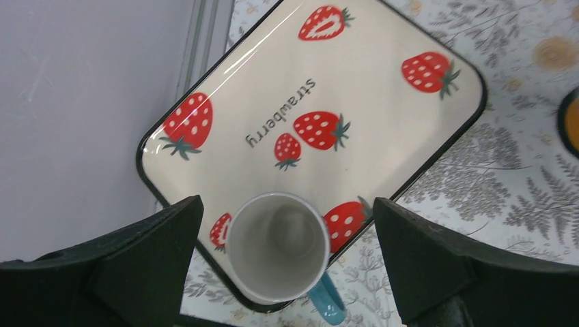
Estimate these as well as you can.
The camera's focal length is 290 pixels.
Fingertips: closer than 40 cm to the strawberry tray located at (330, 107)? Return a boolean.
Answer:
True
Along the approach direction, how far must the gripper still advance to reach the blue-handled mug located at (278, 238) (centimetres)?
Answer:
6.4 cm
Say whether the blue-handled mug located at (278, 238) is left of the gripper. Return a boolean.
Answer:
True
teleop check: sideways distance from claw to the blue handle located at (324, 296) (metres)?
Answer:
Right: 0.029 m
